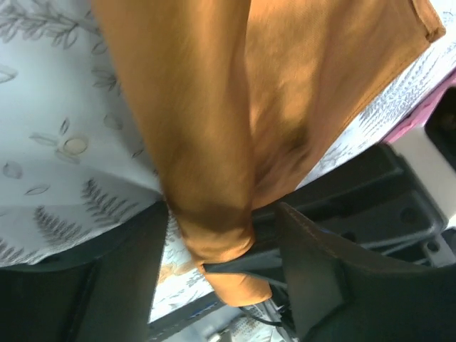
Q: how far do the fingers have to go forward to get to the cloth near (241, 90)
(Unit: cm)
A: 0.5 centimeters
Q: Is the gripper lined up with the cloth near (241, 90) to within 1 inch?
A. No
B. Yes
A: A
